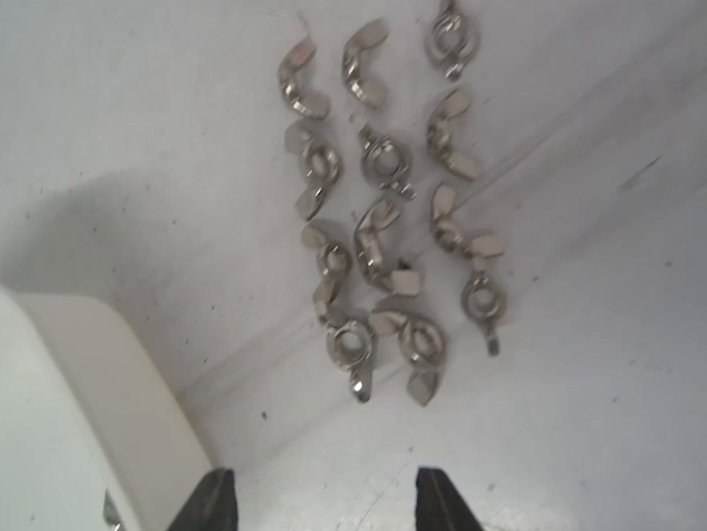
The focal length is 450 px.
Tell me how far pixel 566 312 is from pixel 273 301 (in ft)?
0.394

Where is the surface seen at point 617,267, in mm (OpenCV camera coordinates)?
(96, 0, 172)

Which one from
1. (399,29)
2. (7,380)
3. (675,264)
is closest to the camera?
(675,264)

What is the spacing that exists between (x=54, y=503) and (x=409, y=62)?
26.7 centimetres

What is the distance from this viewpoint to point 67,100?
235mm

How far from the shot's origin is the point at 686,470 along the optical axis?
167 millimetres

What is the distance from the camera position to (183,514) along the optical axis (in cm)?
8.0

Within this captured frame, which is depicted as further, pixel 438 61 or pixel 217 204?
pixel 217 204

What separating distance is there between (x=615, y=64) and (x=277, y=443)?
19.7 cm

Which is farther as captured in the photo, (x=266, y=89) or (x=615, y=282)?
(x=266, y=89)

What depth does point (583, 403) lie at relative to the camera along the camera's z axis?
0.175 metres

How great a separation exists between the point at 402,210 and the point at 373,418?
82 mm

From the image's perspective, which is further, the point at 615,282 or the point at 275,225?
the point at 275,225

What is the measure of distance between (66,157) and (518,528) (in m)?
0.269

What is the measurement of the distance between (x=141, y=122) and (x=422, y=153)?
14.5 cm

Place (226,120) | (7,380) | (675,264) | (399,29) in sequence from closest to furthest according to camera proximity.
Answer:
1. (675,264)
2. (399,29)
3. (226,120)
4. (7,380)

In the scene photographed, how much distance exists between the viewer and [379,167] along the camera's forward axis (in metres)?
0.191

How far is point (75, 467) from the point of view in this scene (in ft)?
0.750

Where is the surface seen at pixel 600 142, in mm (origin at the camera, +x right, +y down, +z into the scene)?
(92, -44, 173)

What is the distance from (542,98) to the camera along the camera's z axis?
17.7 centimetres

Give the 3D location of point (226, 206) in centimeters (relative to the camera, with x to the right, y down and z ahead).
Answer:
(-6.1, -2.6, 21.1)

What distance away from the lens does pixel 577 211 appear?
0.573 ft

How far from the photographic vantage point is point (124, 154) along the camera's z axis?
225mm
